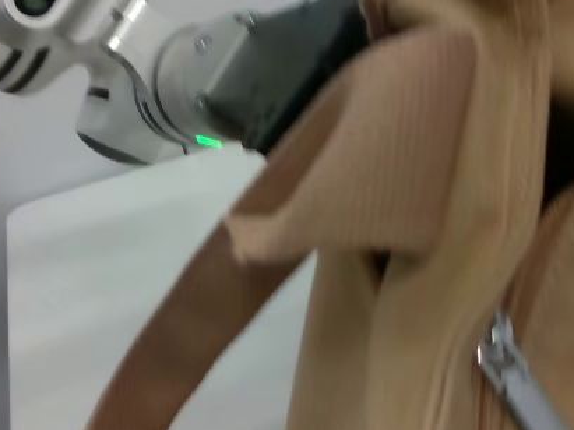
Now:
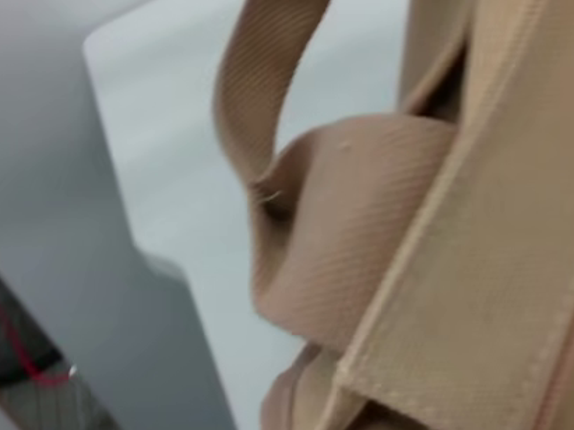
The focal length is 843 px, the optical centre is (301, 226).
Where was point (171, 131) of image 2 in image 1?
[73, 329]
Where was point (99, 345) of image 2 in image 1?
out of view
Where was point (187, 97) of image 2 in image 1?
[98, 293]
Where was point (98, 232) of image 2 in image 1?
out of view
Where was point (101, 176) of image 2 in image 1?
[0, 345]
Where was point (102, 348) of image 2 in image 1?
out of view
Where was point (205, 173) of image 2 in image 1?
[99, 383]
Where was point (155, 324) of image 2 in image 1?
out of view
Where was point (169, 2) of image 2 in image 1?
[101, 187]
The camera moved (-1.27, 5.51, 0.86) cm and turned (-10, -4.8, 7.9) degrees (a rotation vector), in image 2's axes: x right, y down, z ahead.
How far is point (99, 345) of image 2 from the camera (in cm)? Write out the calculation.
In image 1: out of view, so can't triangulate
Depth ~ 102.1 cm
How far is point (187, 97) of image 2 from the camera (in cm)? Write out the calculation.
In image 1: (98, 293)
Lens distortion: small
Without the rotation = (98, 293) rotated by (10, 4.8, -7.9) degrees = (172, 168)
Disparity in y = 168 - 97 = 71 px
Pixels from centre = 168 - 226 = -58 px
Depth = (focal length * move down - pixels from centre * move ahead) / disparity = (843 * 5.51 - (-58) * 0.86) / 71 = (4644.93 - (-49.88)) / 71 = 4694.81 / 71 = 66.1 cm
